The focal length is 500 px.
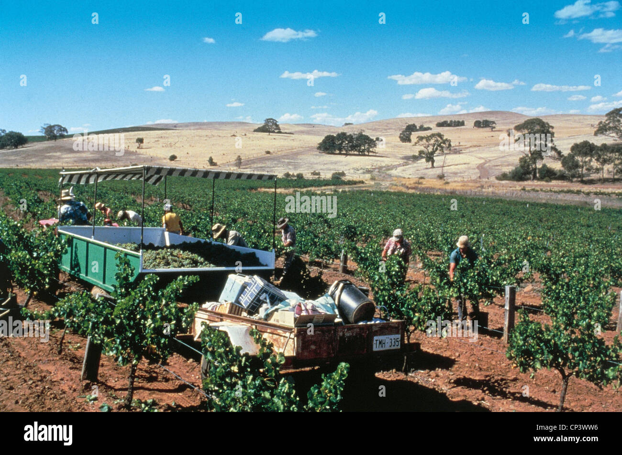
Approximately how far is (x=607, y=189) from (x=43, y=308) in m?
59.0

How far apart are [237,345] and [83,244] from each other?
5.04m

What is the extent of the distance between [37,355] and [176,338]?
1928 mm

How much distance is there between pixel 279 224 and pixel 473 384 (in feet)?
17.9

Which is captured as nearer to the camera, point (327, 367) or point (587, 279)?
point (327, 367)

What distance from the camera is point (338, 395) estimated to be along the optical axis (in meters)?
4.14

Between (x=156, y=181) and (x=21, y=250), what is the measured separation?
13.2ft

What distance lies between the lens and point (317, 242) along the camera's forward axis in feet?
49.8

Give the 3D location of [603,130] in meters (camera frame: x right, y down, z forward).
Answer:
(46.33, -15.42, 79.19)

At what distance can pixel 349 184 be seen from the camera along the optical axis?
199 feet

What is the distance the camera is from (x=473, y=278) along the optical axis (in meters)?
8.83

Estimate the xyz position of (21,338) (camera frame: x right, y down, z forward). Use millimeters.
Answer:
(-4198, 1612, 7246)

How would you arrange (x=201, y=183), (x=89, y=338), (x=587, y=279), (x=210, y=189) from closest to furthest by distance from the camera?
(x=89, y=338)
(x=587, y=279)
(x=210, y=189)
(x=201, y=183)

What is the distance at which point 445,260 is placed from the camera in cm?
1066

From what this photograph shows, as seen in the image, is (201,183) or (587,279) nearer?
(587,279)

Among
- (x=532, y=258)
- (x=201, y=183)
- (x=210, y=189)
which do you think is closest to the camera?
(x=532, y=258)

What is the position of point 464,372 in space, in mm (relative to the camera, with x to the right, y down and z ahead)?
(2165, 2044, 7039)

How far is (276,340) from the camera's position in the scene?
210 inches

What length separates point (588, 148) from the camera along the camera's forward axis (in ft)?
205

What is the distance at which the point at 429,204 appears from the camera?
37156 millimetres

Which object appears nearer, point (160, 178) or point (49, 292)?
point (49, 292)

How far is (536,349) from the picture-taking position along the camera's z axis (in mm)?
5742

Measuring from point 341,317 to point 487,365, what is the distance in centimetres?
265
